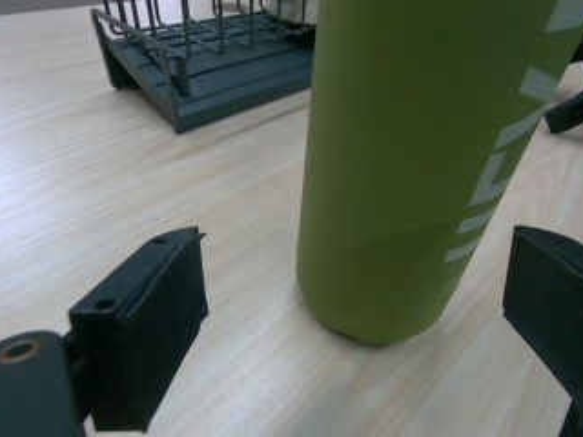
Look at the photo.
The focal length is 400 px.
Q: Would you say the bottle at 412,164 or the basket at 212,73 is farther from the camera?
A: The basket
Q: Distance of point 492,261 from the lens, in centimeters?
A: 20.5 cm
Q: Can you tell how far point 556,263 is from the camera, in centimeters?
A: 7.4 cm
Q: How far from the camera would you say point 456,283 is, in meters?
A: 0.145 m
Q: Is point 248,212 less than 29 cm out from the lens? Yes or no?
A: Yes
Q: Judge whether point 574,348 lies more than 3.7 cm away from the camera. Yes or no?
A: Yes
